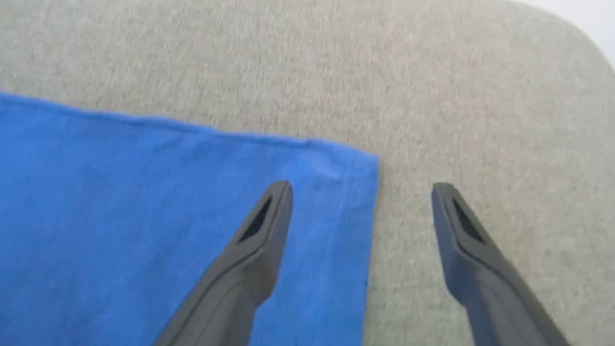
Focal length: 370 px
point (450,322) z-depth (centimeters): 15.2
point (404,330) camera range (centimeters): 14.9
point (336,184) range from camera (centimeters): 17.6
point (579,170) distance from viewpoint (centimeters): 20.1
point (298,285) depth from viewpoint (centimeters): 15.4
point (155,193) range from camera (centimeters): 16.7
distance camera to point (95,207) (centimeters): 16.3
